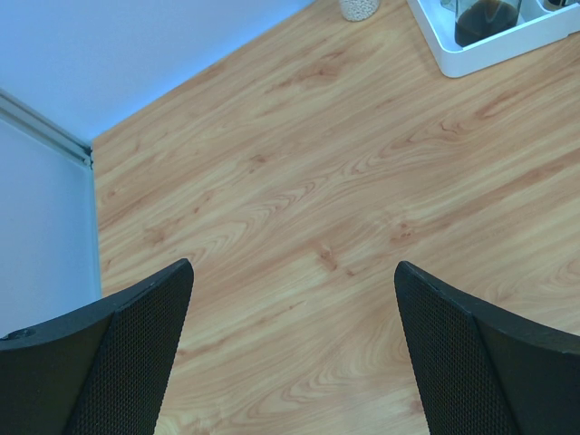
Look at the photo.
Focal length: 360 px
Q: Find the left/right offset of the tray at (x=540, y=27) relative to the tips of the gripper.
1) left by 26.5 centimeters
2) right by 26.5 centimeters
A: 2) right by 26.5 centimeters
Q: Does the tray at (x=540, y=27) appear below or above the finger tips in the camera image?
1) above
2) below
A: 1) above
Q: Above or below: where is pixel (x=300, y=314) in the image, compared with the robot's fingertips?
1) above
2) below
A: 2) below
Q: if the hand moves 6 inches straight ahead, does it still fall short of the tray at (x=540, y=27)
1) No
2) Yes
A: 2) Yes
